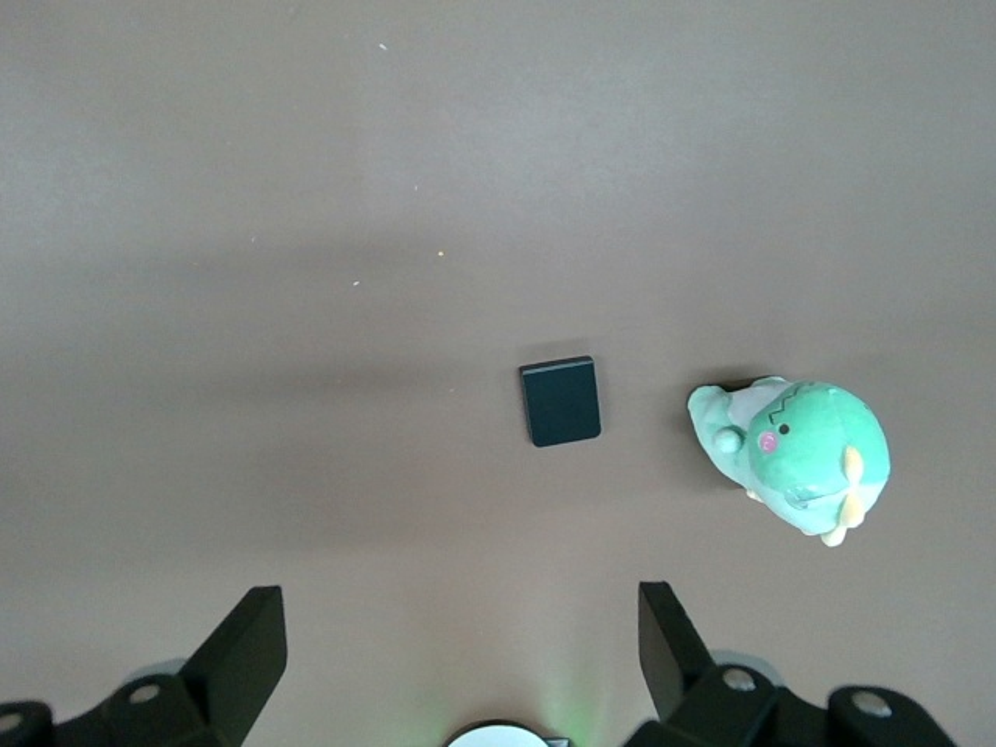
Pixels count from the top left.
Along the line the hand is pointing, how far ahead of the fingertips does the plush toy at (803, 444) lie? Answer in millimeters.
290 millimeters
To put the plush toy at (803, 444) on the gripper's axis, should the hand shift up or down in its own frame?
down
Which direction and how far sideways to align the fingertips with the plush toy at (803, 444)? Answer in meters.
right: 0.244 meters
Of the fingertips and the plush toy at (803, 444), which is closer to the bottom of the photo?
the fingertips
